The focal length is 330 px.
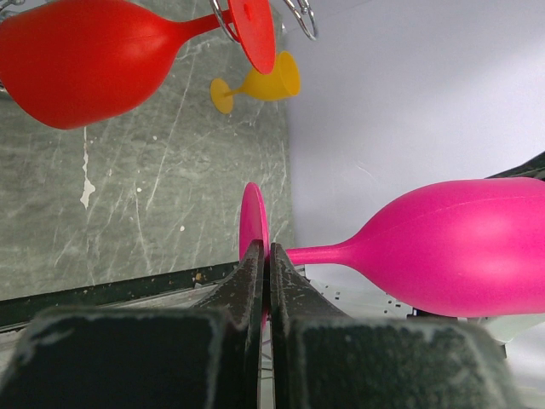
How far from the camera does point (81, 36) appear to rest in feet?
0.65

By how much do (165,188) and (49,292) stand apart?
8.94 inches

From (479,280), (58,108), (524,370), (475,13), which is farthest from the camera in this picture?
(475,13)

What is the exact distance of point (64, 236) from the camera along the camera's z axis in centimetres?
41.1

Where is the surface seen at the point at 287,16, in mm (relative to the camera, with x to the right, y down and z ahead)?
(47, -573, 994)

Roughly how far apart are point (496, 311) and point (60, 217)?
449 millimetres

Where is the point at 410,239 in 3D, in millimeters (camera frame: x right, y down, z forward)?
(73, 17, 175)

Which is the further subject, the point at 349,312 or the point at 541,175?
the point at 349,312

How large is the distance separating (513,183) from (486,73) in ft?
2.45

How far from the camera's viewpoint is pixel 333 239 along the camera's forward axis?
92.9cm

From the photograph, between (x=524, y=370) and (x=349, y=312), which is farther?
(x=524, y=370)

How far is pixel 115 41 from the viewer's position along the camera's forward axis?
19.9cm

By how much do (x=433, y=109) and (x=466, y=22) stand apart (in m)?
0.21

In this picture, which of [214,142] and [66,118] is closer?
[66,118]

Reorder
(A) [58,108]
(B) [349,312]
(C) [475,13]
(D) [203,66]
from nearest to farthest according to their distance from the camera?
1. (A) [58,108]
2. (B) [349,312]
3. (D) [203,66]
4. (C) [475,13]

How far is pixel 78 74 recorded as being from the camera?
20.7cm

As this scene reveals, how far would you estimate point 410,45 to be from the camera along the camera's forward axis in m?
0.84

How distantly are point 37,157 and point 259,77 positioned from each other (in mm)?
388

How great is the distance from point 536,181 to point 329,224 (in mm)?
753

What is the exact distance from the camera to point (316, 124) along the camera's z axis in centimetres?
96.7

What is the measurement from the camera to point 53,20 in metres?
0.20

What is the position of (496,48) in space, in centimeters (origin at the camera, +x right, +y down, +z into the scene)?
(51.4, -36.2, 75.0)

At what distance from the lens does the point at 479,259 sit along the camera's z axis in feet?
0.53
